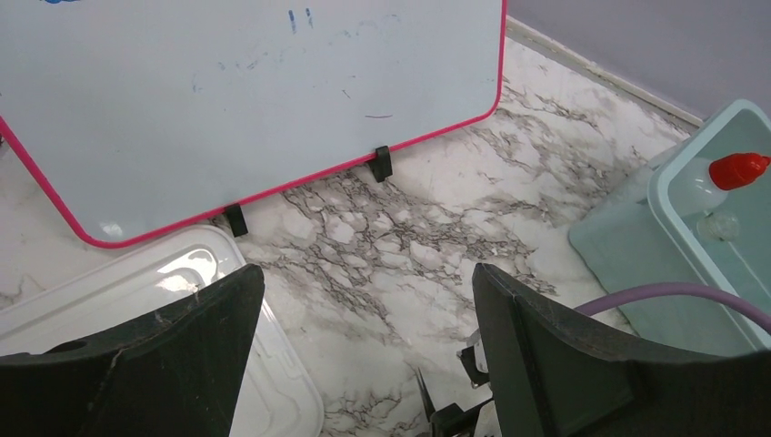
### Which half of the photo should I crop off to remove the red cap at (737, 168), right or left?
right

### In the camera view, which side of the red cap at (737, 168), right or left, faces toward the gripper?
left

